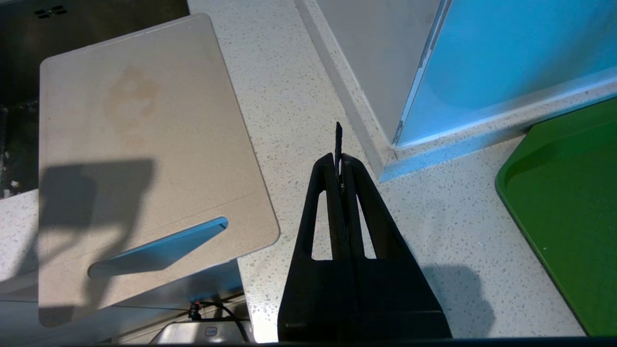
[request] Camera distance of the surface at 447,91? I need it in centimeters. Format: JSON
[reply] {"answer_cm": 26.2}
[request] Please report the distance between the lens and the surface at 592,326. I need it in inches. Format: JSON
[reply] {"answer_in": 10.8}
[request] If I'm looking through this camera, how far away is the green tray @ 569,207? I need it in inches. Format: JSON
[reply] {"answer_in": 12.7}
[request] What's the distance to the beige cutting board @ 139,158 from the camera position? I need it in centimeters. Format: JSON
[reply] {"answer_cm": 36.9}
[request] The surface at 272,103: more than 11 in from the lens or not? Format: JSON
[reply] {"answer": true}
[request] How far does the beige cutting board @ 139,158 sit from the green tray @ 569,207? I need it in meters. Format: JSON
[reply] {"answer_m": 0.483}
